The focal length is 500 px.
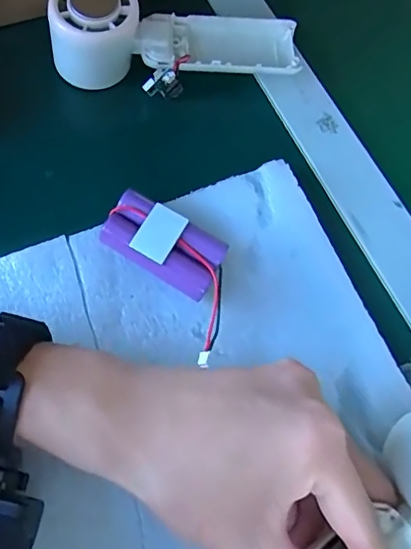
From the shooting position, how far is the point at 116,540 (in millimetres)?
250

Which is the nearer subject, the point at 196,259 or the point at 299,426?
the point at 299,426

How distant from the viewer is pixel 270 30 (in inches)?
12.93

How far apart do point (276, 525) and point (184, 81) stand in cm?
24.8

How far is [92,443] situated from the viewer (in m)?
0.20

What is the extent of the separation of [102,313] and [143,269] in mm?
33

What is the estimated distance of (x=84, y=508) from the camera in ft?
0.81

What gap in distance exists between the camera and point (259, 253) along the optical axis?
292 millimetres

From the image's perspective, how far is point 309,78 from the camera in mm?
347

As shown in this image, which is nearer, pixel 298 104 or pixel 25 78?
pixel 25 78

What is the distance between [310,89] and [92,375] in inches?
9.74

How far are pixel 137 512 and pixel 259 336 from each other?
0.335ft

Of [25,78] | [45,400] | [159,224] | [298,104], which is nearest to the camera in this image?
[45,400]

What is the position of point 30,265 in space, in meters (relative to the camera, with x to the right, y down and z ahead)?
(-0.098, -0.005, 0.271)

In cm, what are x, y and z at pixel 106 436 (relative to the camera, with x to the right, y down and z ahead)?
(-3.9, 6.0, 20.1)

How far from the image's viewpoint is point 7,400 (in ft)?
0.65

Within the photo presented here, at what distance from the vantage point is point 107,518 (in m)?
0.25

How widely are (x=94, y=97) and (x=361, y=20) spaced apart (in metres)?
0.60

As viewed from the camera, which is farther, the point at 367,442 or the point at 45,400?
the point at 367,442

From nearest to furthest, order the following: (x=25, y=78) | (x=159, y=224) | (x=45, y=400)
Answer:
1. (x=45, y=400)
2. (x=159, y=224)
3. (x=25, y=78)

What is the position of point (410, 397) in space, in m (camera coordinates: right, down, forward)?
(0.102, 0.059, 0.292)

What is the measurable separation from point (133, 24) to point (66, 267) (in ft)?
0.51

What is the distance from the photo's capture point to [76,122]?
324mm
